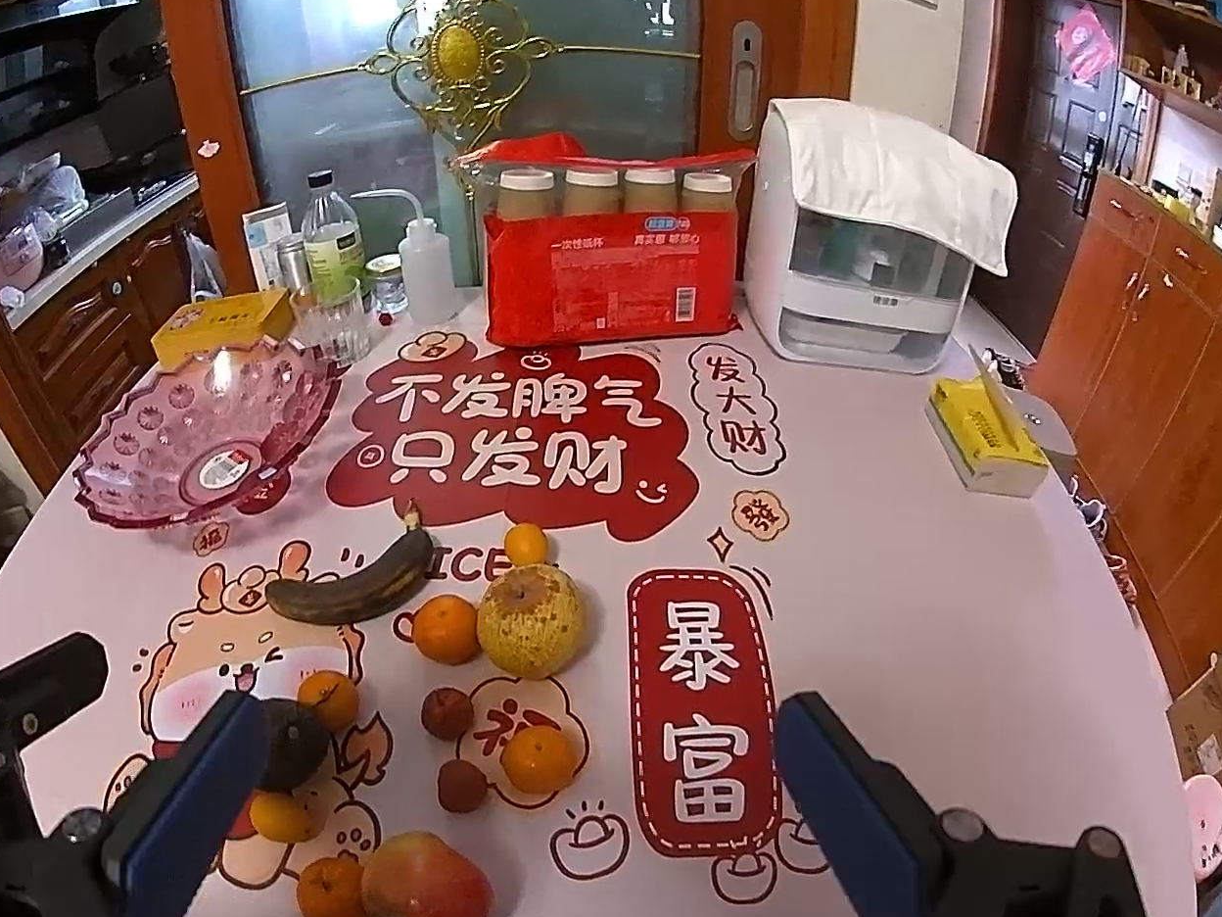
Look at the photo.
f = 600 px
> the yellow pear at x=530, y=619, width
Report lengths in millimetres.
The yellow pear at x=530, y=619: about 70 millimetres.
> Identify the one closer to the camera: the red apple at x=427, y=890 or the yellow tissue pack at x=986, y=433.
The red apple, by the look of it.
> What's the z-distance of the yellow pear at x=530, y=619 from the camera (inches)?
Looks like 14 inches.
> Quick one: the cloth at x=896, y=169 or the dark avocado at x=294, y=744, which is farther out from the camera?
The cloth, it's more distant.
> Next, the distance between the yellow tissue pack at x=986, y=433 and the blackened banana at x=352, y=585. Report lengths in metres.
roughly 0.59 metres
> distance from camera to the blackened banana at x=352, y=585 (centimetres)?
I'd say 40 centimetres.
